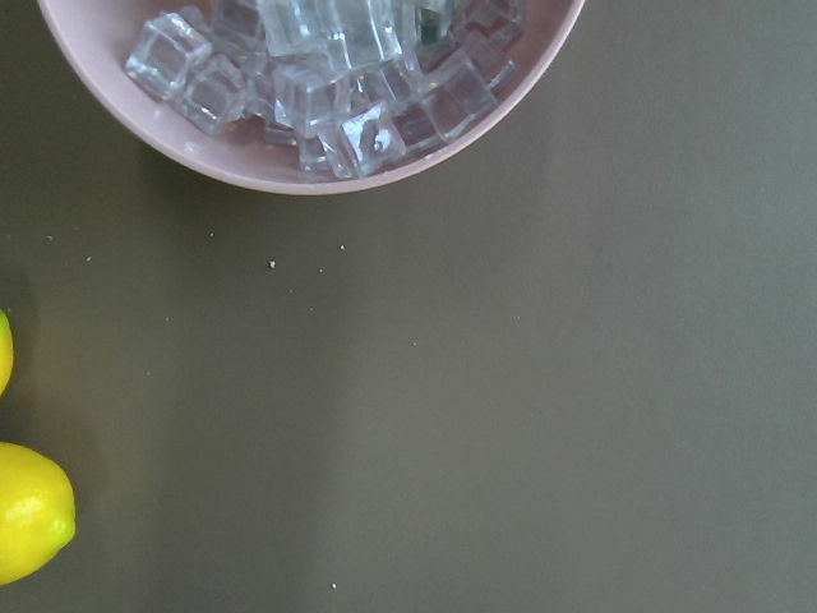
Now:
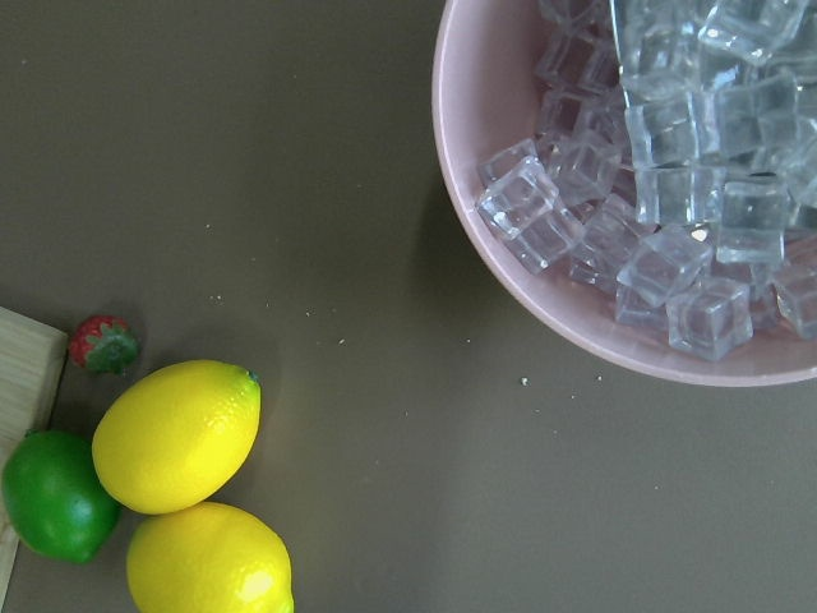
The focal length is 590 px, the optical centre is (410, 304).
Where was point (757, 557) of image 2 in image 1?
[518, 391]
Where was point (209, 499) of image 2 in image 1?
out of view
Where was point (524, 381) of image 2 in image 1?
[272, 264]
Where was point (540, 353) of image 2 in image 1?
[282, 233]
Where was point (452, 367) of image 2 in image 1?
[201, 263]
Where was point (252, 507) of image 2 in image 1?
[36, 444]
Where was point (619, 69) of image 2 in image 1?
out of view
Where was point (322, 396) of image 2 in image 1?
[81, 318]
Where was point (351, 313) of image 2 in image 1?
[92, 228]
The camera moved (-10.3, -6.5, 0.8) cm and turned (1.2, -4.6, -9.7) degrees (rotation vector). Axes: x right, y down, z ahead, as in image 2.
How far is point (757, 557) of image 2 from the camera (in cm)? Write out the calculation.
Match in image 1: (518, 391)
Lens distortion: small
Corrected for the turn = (518, 391) rotated by (-1.2, 4.6, 9.7) degrees = (550, 427)
Shift in x = 550 − 757 = -207 px
Pixels from centre = 550 − 410 = 140 px
Depth = (focal length × move right − pixels from centre × move ahead) / shift = (590 × (-10.3) − 140 × 0.8) / (-207) = (-6077 − 112) / (-207) = -6189 / (-207) = 29.9 cm
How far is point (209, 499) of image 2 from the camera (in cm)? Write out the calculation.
Match in image 1: out of view, so can't triangulate
Depth by eye ≈ 34.1 cm
